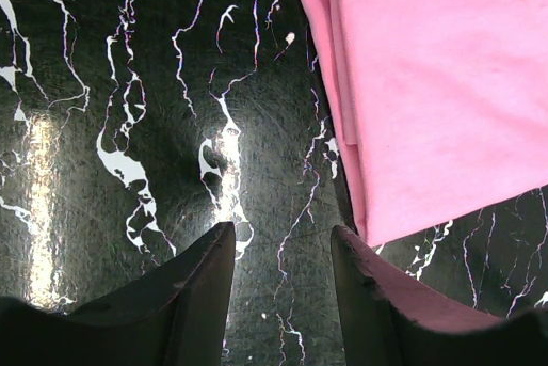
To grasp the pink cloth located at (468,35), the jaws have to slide right.
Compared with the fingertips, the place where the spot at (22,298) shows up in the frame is lower.
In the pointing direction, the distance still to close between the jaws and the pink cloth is 157 mm.
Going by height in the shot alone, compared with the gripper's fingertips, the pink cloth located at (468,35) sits higher.
